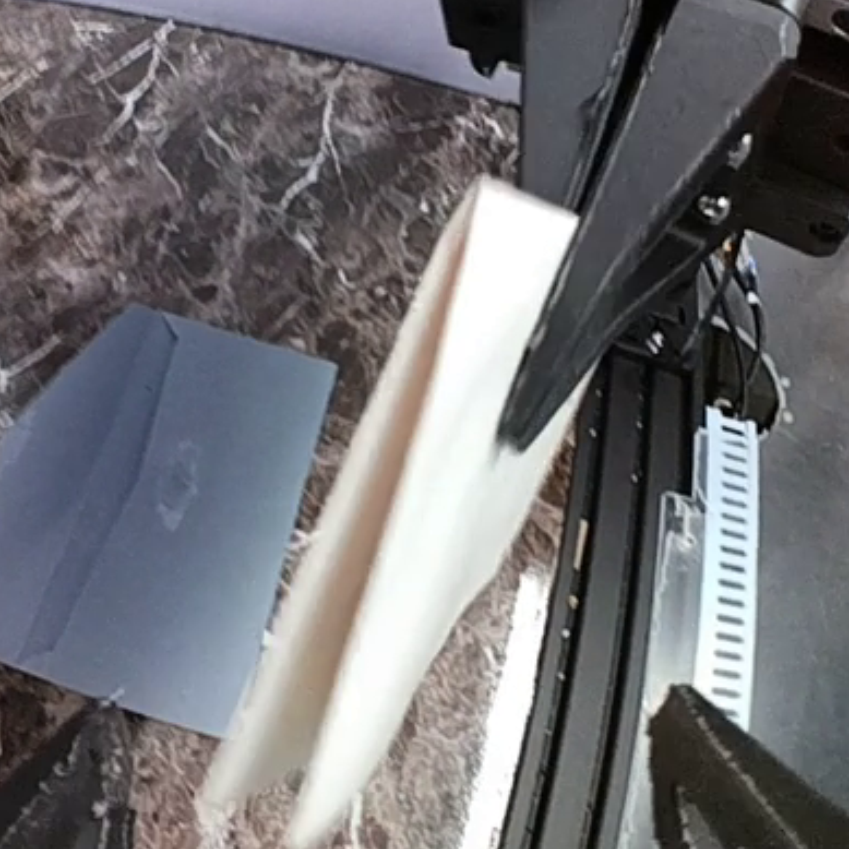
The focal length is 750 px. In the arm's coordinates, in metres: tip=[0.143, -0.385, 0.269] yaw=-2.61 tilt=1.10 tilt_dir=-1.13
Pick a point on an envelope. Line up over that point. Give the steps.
Envelope: at (431, 500)
Where the gripper would land: (296, 812)
Gap right in the image ≈ 0.003 m
Gap up in the image ≈ 0.028 m
Image right, in the arm's axes = (cos(yaw), sin(yaw)) = (cos(-2.61), sin(-2.61)) = (-0.862, -0.507)
Image up, in the arm's axes = (-sin(yaw), cos(yaw)) = (0.507, -0.862)
Move = gap right × image right + gap up × image up = 0.003 × (-0.862, -0.507) + 0.028 × (0.507, -0.862) = (0.012, -0.026) m
Goal = tip + move = (0.143, -0.385) + (0.012, -0.026) = (0.155, -0.411) m
Length of the move = √(0.012² + (-0.026)²) = 0.029 m
Lined up to begin with (within 0.02 m)? 0.029 ≥ 0.02, so no
